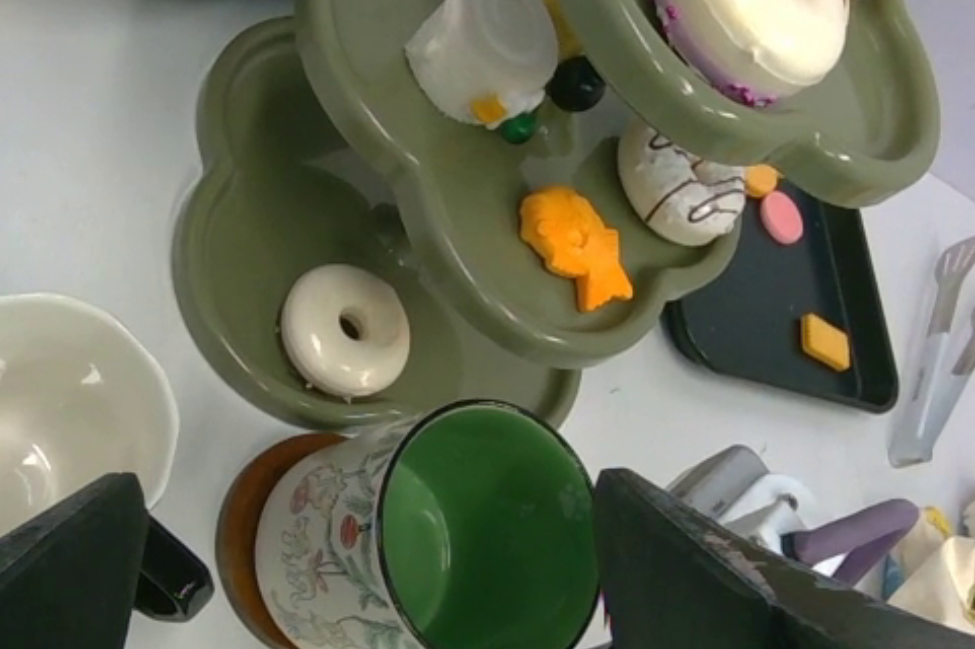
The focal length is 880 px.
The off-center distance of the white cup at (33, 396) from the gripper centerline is 0.13 metres to the left.
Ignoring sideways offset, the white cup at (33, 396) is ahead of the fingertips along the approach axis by 0.13 metres.
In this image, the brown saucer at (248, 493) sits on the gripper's left.
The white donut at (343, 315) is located 0.30 metres from the end effector's fingertips.
